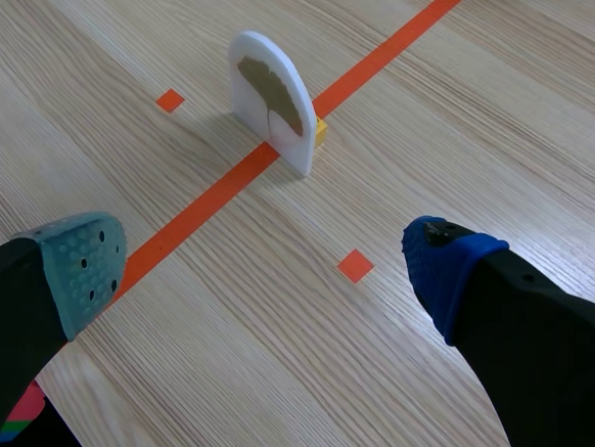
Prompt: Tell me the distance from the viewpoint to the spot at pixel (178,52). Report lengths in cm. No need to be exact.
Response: around 38 cm

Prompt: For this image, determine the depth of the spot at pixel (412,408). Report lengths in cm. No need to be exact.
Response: around 26 cm

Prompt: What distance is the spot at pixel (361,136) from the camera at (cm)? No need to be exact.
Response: around 34 cm

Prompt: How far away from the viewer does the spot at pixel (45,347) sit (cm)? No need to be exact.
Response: around 9 cm

